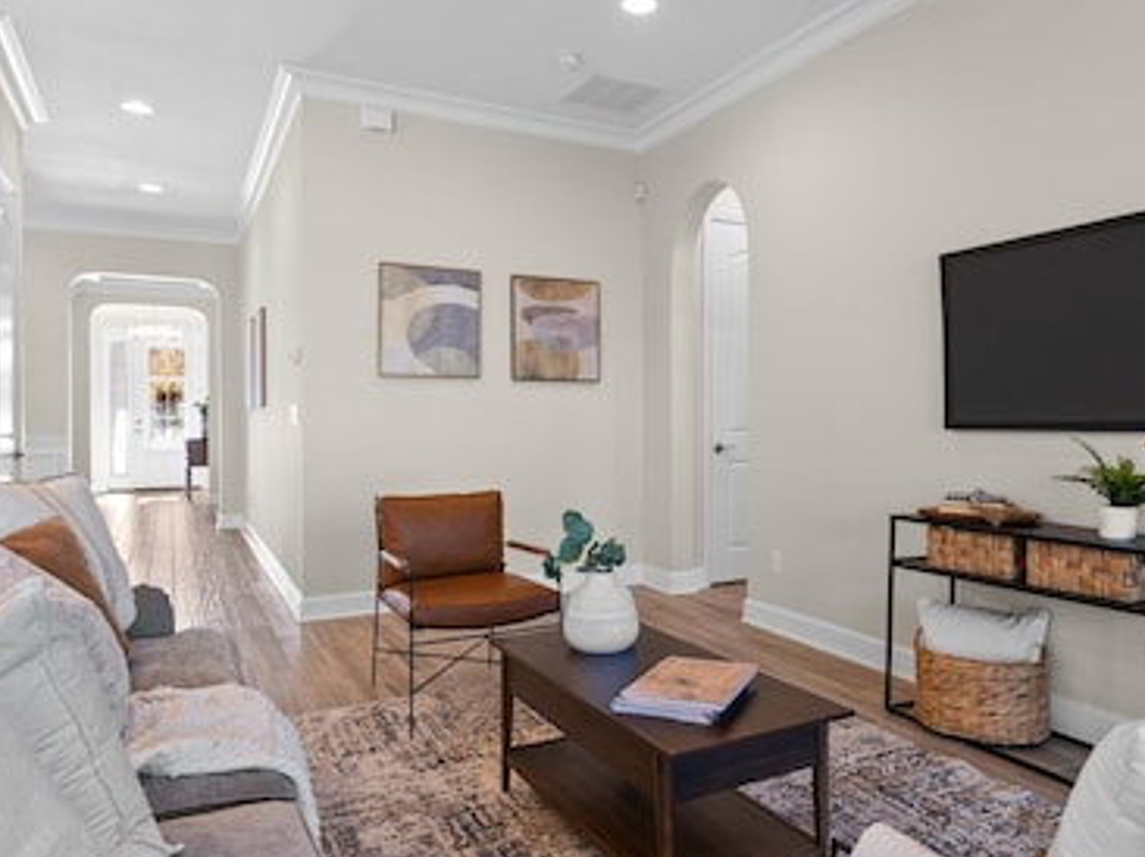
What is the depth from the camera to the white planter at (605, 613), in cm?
261.9
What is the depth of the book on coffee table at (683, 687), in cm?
220.7
